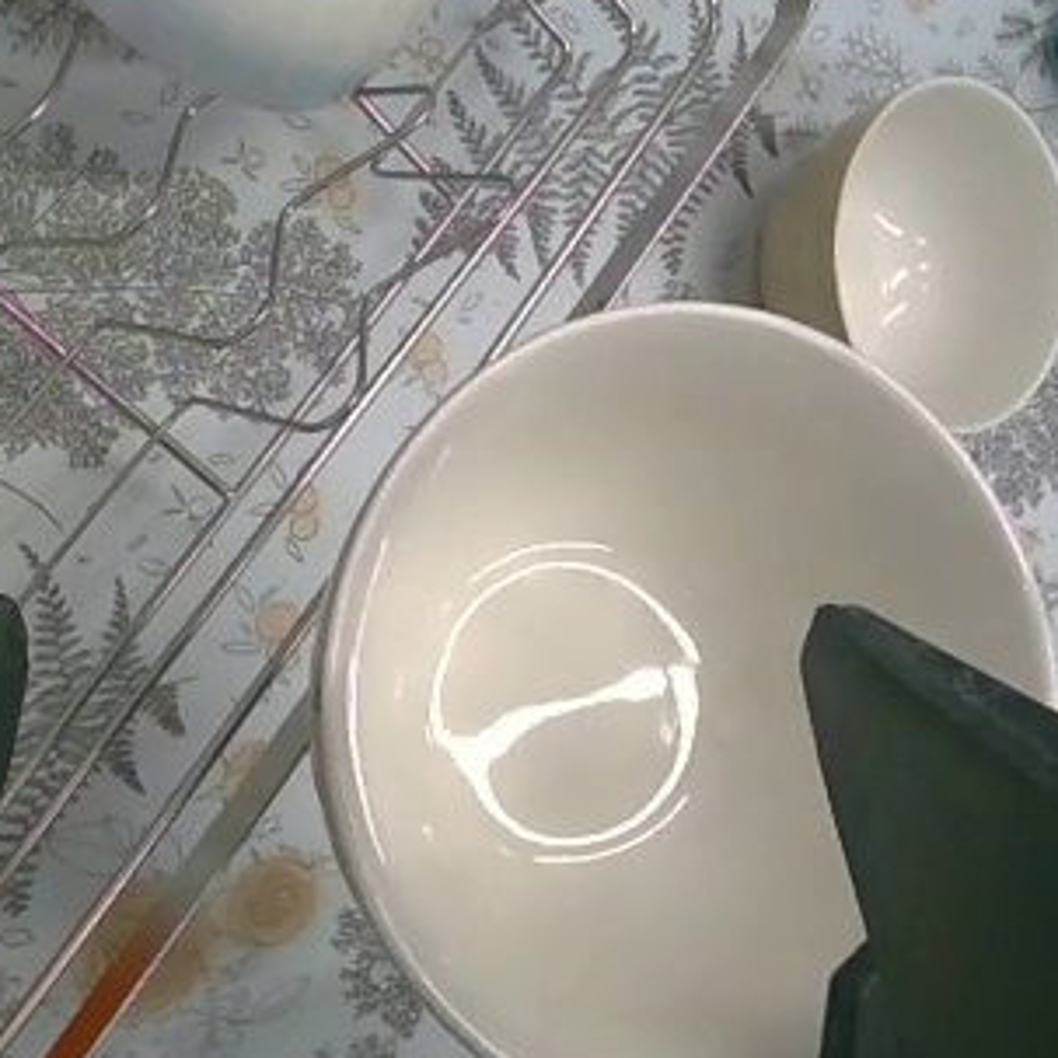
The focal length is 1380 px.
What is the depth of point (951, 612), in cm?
21.5
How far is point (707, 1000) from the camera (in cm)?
20.3
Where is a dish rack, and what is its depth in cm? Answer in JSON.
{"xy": [546, 134], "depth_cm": 43.8}
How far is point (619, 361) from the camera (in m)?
0.204
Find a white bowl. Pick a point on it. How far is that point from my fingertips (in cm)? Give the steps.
Where the fingertips would meet: at (410, 629), depth ≈ 14.9 cm
White bowl: at (577, 815), depth ≈ 22.7 cm
Forward = object depth - fingertip depth = 22.7 - 14.9 = 7.8 cm
Right of the fingertips ≈ 2.7 cm
Down from the fingertips ≈ 4.0 cm
Distance = sqrt(forward^2 + right^2 + down^2) = sqrt(7.8^2 + 2.7^2 + 4.0^2) = 9.2 cm
